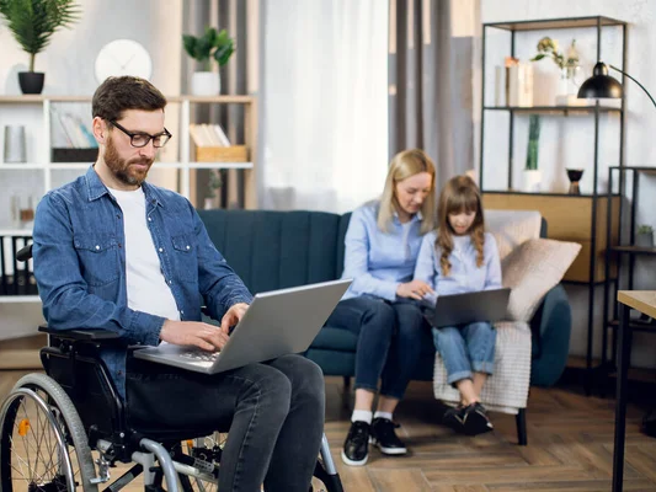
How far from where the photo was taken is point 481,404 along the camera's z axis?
3.38 metres

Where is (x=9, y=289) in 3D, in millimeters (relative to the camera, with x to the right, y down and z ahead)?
(-1492, 205, 4492)

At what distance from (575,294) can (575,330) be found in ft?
0.55

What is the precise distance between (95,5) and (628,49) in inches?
106

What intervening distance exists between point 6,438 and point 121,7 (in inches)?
131

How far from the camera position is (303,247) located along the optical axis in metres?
3.80

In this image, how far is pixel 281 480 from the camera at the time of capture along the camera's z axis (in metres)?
2.04

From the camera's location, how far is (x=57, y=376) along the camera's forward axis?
2.17 m

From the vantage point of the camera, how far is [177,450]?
2.27m

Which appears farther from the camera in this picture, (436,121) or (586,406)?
(436,121)

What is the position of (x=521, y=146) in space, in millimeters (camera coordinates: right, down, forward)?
(951, -488, 4749)

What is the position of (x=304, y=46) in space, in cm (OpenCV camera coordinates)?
(-12, -106, 508)

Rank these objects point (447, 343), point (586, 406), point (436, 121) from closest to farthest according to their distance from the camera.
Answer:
point (447, 343)
point (586, 406)
point (436, 121)

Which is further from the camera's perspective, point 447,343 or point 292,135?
point 292,135

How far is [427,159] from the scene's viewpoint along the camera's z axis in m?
3.55

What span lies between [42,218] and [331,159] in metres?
3.05

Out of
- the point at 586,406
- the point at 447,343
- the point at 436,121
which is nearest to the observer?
the point at 447,343

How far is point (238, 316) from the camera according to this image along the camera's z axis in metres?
2.22

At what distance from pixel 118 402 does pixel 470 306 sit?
1.65 meters

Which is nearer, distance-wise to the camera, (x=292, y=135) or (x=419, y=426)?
(x=419, y=426)

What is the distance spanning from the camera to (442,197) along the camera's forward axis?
3618mm

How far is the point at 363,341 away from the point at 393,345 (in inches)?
4.8

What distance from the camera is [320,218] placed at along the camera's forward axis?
3.84m
